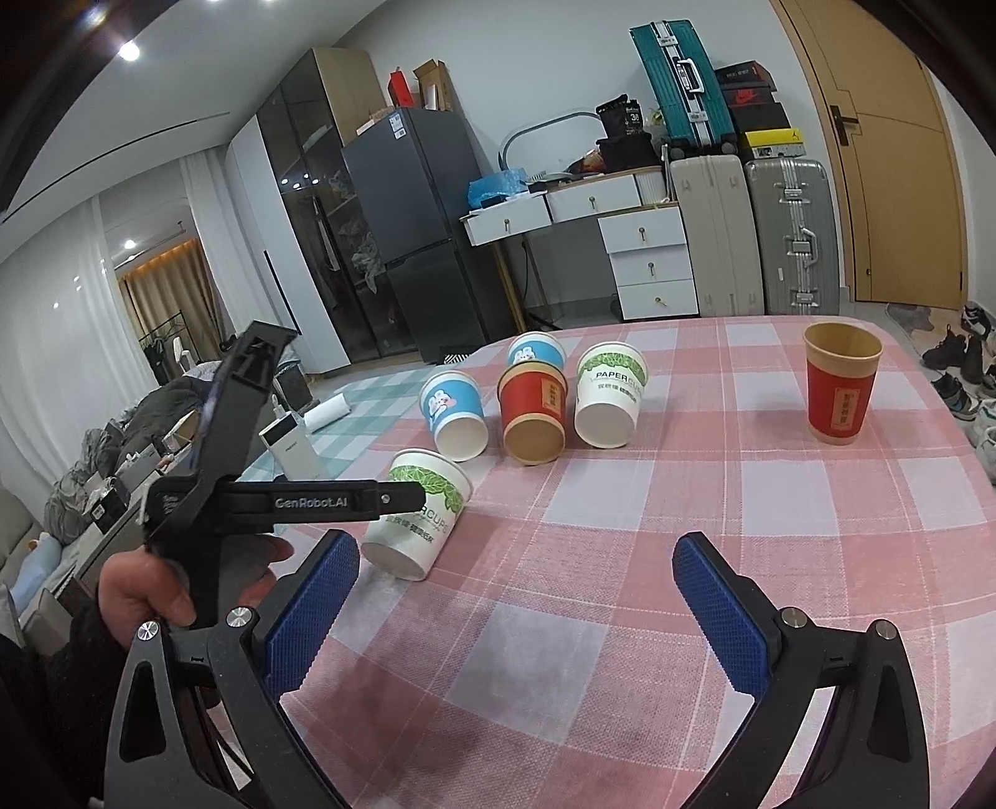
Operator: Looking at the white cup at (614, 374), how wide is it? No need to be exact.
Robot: 0.06 metres
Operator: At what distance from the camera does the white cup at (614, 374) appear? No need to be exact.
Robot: 0.33 metres
